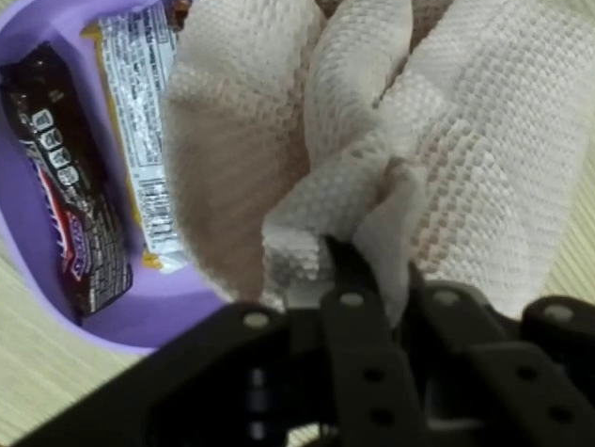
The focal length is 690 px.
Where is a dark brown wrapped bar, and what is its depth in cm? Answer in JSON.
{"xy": [70, 184], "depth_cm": 28.6}
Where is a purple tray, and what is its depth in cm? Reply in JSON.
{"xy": [159, 311], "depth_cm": 34.8}
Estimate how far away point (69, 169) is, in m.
0.284
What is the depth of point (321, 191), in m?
0.164
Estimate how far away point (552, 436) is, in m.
0.083
